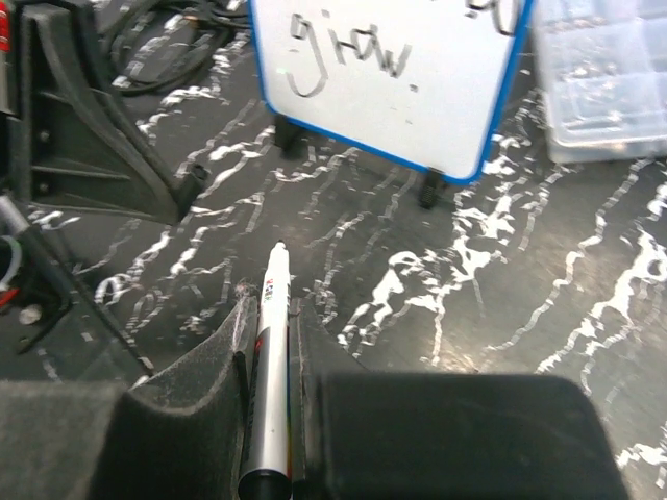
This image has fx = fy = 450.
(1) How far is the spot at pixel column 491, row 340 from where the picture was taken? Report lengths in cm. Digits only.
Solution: 33.1
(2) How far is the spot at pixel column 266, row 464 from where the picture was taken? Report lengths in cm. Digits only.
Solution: 8.0
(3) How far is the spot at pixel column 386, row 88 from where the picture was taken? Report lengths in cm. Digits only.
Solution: 33.8
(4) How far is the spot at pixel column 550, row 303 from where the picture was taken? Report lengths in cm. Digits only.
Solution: 33.3
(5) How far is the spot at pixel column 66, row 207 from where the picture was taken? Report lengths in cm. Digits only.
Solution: 24.0
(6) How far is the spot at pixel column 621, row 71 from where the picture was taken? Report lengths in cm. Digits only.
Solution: 35.1
